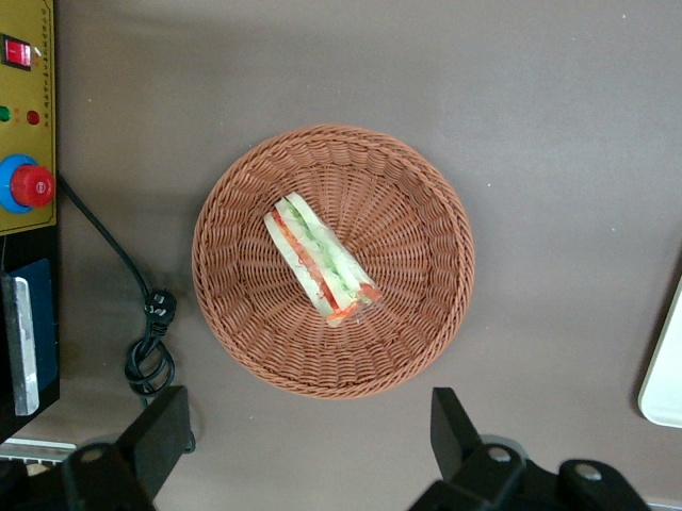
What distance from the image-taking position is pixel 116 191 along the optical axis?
47.5 cm

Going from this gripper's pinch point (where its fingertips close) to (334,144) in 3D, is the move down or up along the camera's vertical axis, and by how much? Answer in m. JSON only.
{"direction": "up", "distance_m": 0.168}

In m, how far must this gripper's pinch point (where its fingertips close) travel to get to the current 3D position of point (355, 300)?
0.201

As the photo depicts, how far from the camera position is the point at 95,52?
0.441m

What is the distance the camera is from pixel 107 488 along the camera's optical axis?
8.8 cm

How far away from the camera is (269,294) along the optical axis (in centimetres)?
48.1

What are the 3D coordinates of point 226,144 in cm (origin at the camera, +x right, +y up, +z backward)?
(-13.1, 13.0, -45.8)

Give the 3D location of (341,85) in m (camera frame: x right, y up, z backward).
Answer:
(-0.003, 0.188, -0.440)

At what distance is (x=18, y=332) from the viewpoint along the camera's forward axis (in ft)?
1.345

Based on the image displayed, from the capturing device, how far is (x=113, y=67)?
1.457 feet

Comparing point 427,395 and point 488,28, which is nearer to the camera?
point 488,28

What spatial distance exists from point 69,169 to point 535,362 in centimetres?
59.7

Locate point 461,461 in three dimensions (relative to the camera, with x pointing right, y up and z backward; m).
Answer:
(0.032, -0.054, -0.110)

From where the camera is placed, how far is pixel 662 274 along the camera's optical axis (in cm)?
47.4

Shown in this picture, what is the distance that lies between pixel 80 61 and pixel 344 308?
15.49 inches

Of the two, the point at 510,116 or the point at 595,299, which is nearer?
the point at 510,116

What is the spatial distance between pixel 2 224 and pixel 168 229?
0.495 ft

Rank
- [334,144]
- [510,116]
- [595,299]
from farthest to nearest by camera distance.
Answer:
1. [595,299]
2. [510,116]
3. [334,144]

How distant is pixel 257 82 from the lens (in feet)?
1.452

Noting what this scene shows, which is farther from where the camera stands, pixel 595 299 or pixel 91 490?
pixel 595 299

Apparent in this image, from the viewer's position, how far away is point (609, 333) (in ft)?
1.619

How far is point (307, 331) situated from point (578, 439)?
376 mm

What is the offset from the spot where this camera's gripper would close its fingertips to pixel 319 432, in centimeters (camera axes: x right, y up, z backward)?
(-2.0, -17.2, -37.5)

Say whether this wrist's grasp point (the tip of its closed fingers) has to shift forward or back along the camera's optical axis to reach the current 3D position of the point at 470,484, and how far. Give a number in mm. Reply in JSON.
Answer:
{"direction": "back", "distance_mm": 72}

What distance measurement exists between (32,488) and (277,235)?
330 millimetres

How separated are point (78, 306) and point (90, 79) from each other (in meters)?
0.267

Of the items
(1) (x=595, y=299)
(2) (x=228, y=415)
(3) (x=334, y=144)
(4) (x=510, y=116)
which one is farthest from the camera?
(2) (x=228, y=415)
